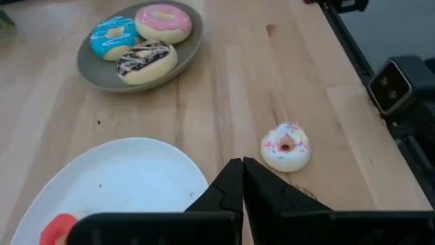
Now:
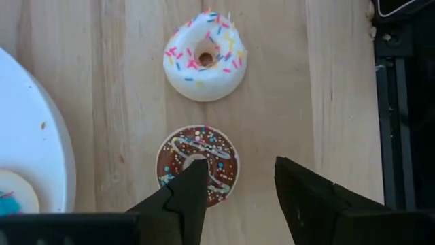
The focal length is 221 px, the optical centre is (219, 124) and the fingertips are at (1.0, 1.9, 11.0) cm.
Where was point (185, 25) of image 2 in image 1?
[271, 130]
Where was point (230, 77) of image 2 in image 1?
[304, 154]
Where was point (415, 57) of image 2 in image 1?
[421, 134]
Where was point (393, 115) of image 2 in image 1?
[424, 171]
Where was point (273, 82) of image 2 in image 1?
[330, 158]
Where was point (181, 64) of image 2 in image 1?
[275, 150]
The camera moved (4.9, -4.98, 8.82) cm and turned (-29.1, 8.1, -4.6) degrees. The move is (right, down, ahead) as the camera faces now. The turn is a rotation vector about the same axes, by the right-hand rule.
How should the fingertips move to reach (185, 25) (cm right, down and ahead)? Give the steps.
Same point in image 1: (271, 130)
Lens distortion: small
Without the rotation = (271, 130) rotated by (29.1, -8.1, 4.6) degrees = (247, 14)
Shift in x = 247 - 185 = 62 px
Pixels from centre = 247 - 219 = 28 px
Depth = (focal length · move right - pixels from centre · move ahead) / shift = (221 · 4.9 - 28 · 8.82) / 62 = (1082.9 - 246.96) / 62 = 835.94 / 62 = 13.5 cm
Right of the camera = (x - centre x) · depth / focal length = (185 - 219) · 13.5 / 221 = -2.1 cm
Down from the camera = (y - centre y) · depth / focal length = (25 - 124) · 13.5 / 221 = -6.0 cm
Offset = (right, down, depth) - fingertips = (-2.1, -6.0, 13.5) - (1.0, 1.9, 11.0) = (-3.1, -7.9, 2.5) cm
Between the fingers? no
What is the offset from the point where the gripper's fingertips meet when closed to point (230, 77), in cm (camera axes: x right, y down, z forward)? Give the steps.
Same point in image 1: (304, 154)
Lens distortion: small
Without the rotation = (304, 154) rotated by (29.1, -8.1, 4.6) degrees = (275, 45)
Shift in x = 275 - 230 = 45 px
Pixels from centre = 275 - 219 = 56 px
Depth = (focal length · move right - pixels from centre · move ahead) / shift = (221 · 4.9 - 56 · 8.82) / 45 = (1082.9 - 493.92) / 45 = 588.98 / 45 = 13.1 cm
Right of the camera = (x - centre x) · depth / focal length = (230 - 219) · 13.1 / 221 = 0.7 cm
Down from the camera = (y - centre y) · depth / focal length = (77 - 124) · 13.1 / 221 = -2.8 cm
Offset = (right, down, depth) - fingertips = (0.7, -2.8, 13.1) - (1.0, 1.9, 11.0) = (-0.3, -4.7, 2.1) cm
Between the fingers? no
